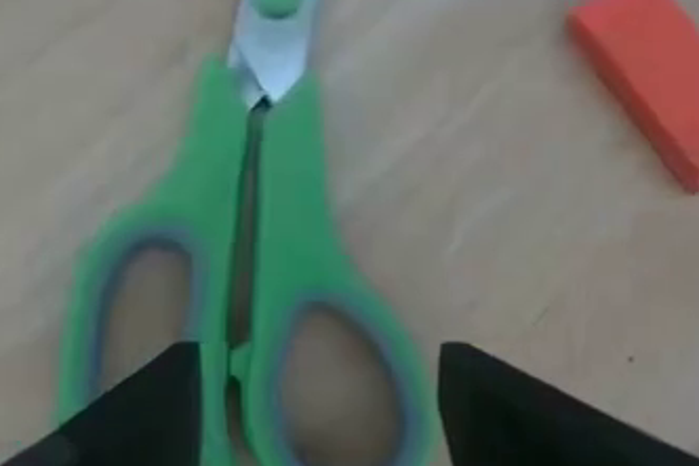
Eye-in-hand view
Going to the green scissors after the orange block @ (x=662, y=76), would the gripper head right or left?
=> left
Would moving the orange block @ (x=662, y=76) leftward in the camera view bring it horizontally closer to the green scissors?
=> yes
If the photo is revealed on screen with a downward wipe, which of the green scissors or the orange block @ (x=662, y=76) shows up first?
=> the orange block
